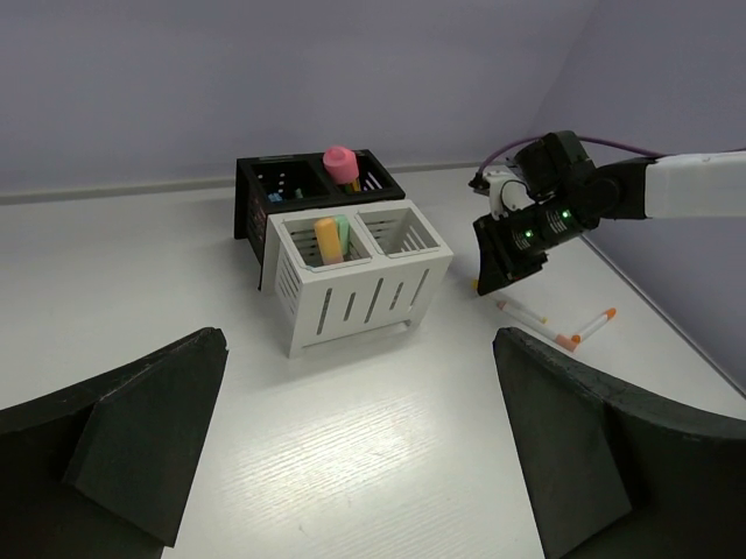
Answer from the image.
Input: Relative to the hand, does the mint green marker fall on the left or right?
Output: left
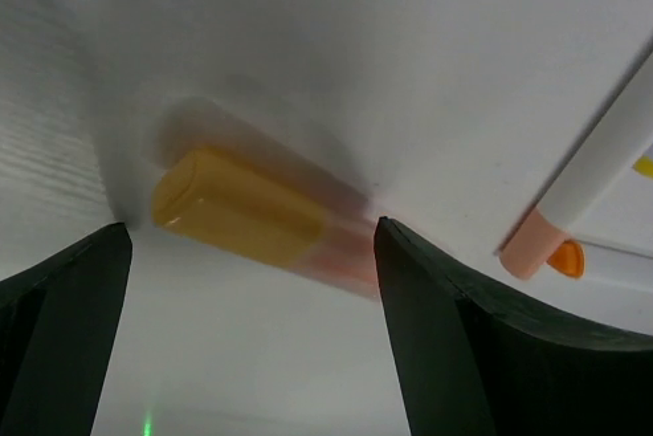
Input: Relative to the hand, does the yellow cap located at (645, 166) fall on the left or right?
Output: right
